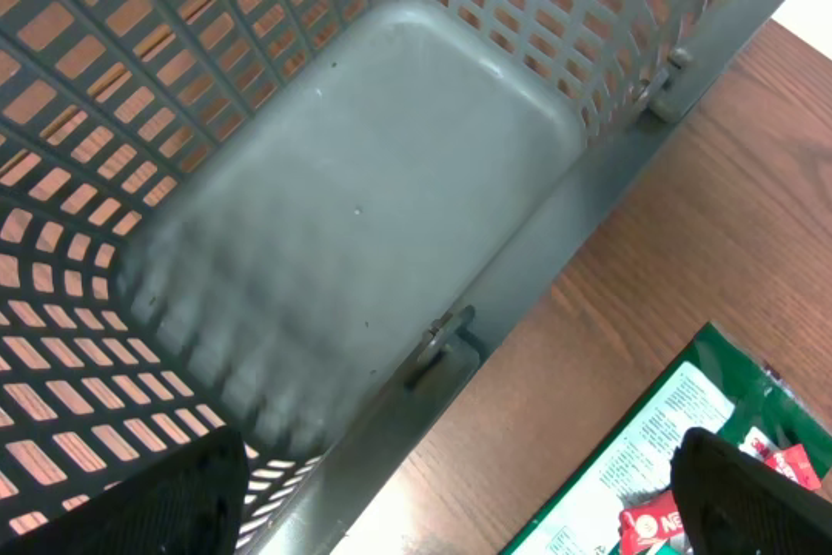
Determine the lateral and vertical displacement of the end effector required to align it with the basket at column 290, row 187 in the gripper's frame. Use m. The alignment correction needed for the basket at column 290, row 187 in the gripper's own frame is 0.141 meters to the left and 0.045 meters down.
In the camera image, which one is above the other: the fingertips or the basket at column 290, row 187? The basket at column 290, row 187 appears above the fingertips in the camera image.
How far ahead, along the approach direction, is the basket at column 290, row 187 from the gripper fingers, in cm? Close to 34.4 centimeters.
